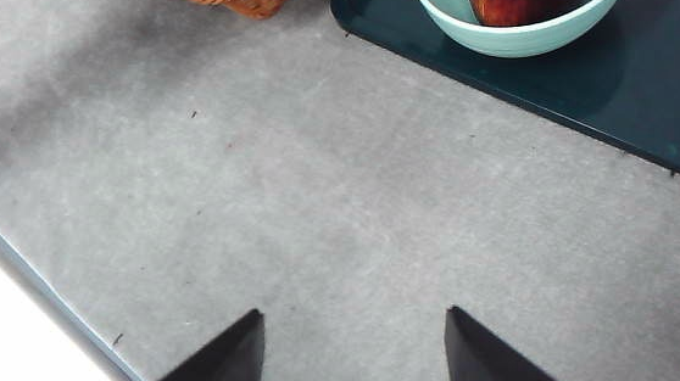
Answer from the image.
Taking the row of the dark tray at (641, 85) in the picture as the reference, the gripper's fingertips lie below it.
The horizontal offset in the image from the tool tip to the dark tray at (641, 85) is 15cm to the right.
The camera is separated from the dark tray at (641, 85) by 30cm.
